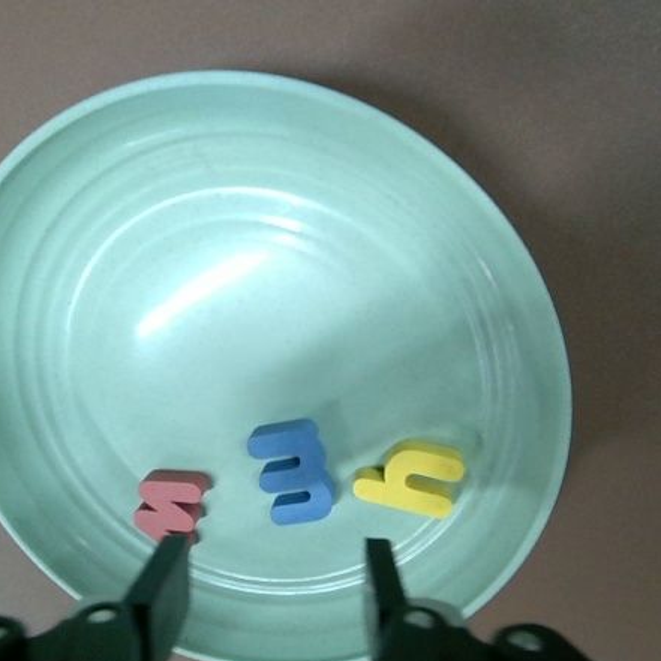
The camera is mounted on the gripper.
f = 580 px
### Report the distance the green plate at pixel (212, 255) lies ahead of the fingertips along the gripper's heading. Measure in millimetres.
29 mm ahead.

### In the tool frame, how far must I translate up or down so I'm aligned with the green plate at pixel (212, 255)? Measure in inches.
Move 3.7 in up.

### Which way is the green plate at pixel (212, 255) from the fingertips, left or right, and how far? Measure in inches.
Just about 0.8 in to the left.

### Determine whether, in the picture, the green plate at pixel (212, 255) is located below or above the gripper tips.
The green plate at pixel (212, 255) appears above the gripper tips in the picture.

